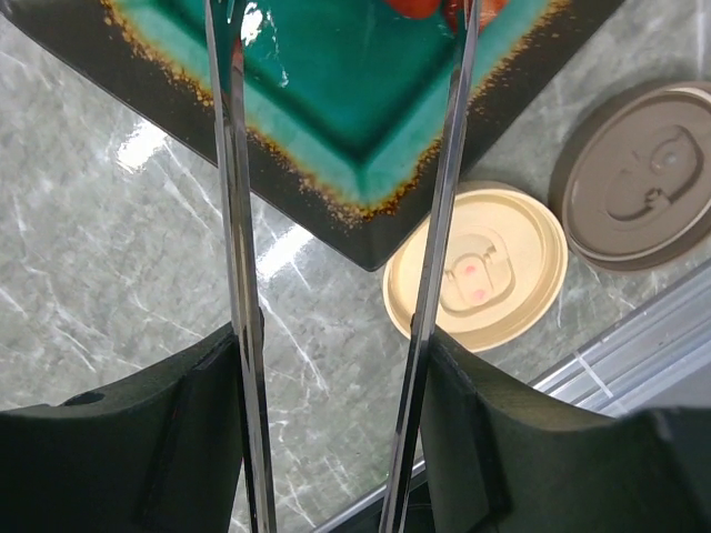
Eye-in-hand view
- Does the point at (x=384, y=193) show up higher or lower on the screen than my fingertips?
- The point at (x=384, y=193) is higher in the camera image.
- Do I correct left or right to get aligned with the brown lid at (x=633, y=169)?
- Right, as far as I can tell.
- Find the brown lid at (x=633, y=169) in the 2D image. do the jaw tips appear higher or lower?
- In the 2D image, the jaw tips appear lower than the brown lid at (x=633, y=169).
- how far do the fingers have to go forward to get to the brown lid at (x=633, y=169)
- I'd say 13.2 cm.
